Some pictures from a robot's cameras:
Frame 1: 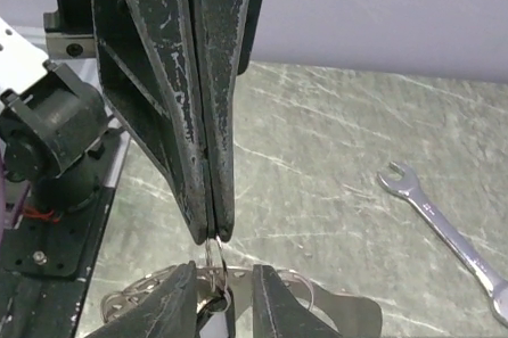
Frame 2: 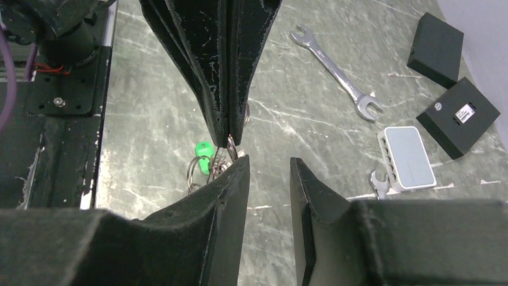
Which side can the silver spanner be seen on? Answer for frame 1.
right
